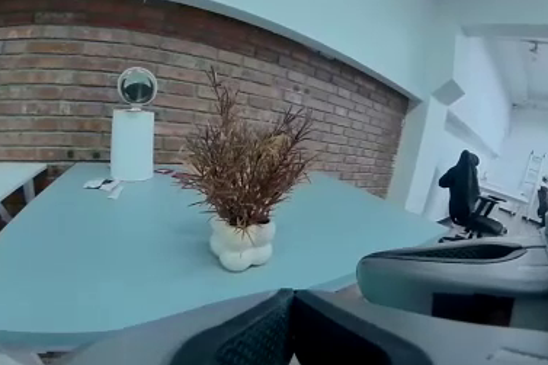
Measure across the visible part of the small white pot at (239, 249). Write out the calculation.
Real size ~ 9.5 cm
Edge pixels: (209, 243), (270, 247)
Apparent size = sqrt((270 - 209)**2 + (247 - 243)**2) = 61 px
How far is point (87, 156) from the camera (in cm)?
66.5
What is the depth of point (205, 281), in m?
0.28
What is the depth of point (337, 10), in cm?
90.4
